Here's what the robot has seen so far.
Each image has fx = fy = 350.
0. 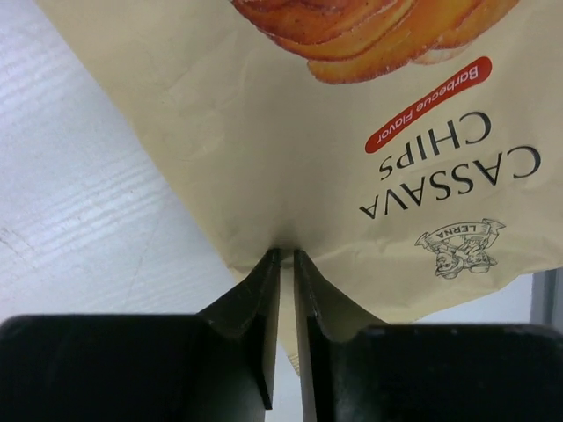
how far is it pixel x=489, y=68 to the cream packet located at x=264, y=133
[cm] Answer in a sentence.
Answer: It's about 7.9 cm.
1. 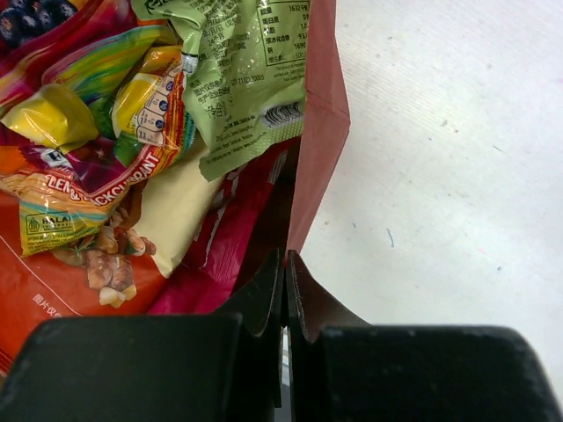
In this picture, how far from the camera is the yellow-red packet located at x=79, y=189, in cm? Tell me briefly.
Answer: 15.9 cm from the camera.
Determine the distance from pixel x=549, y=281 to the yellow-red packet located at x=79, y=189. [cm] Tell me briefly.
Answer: Roughly 48.5 cm.
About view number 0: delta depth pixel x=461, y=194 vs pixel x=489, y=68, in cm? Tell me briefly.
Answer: 2.6 cm behind.
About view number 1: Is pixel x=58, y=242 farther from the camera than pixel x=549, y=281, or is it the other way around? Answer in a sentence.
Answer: It would be pixel x=549, y=281.
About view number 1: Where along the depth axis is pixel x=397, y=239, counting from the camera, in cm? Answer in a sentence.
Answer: That's 39.7 cm.
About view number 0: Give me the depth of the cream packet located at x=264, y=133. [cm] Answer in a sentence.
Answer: Its depth is about 11.9 cm.
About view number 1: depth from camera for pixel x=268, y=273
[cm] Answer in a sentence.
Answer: Its depth is about 11.2 cm.
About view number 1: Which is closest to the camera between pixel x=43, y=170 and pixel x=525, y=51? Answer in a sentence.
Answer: That's pixel x=43, y=170.
